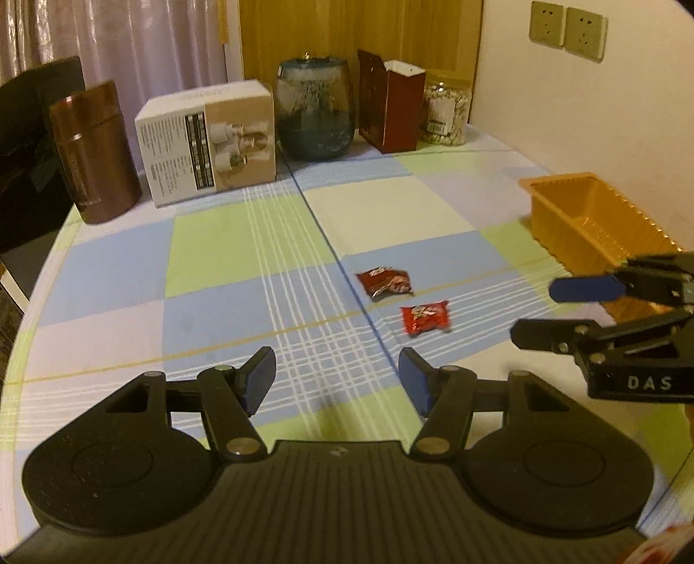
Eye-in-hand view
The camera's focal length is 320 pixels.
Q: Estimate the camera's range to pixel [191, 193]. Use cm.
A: 41 cm or so.
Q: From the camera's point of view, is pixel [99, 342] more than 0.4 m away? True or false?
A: false
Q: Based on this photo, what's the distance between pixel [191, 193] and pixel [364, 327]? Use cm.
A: About 31 cm, straight-line.
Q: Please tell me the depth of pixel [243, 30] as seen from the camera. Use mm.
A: That's 402 mm.
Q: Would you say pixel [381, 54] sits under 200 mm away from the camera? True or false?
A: false
